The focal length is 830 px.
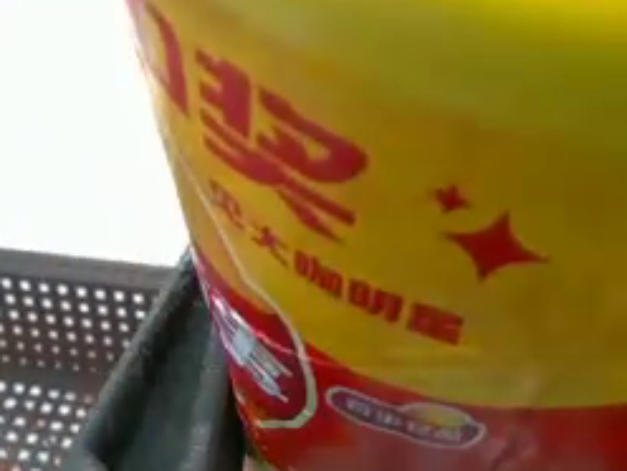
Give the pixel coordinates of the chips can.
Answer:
[413, 312]

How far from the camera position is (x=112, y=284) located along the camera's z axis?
443 millimetres

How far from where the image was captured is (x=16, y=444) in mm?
438

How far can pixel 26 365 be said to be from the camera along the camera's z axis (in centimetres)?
47.1

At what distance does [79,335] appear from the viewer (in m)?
0.459
